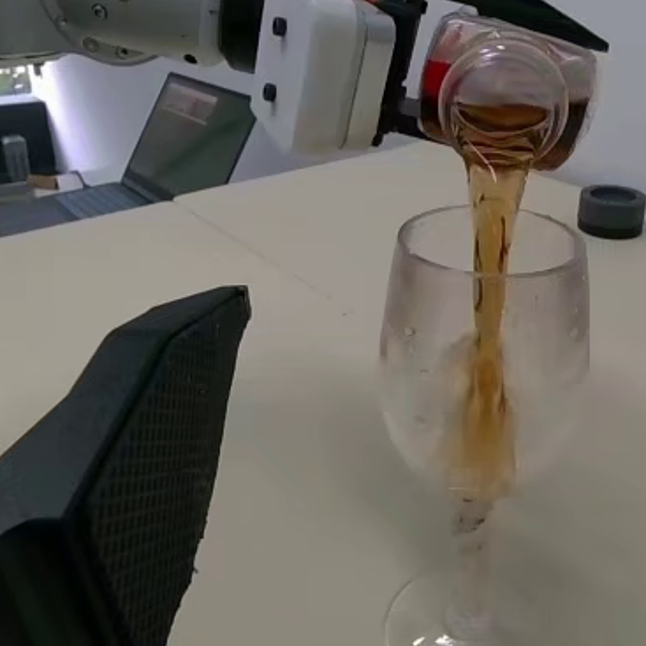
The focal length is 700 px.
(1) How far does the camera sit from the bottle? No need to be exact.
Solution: about 20 centimeters
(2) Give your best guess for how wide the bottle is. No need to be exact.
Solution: about 5 centimeters
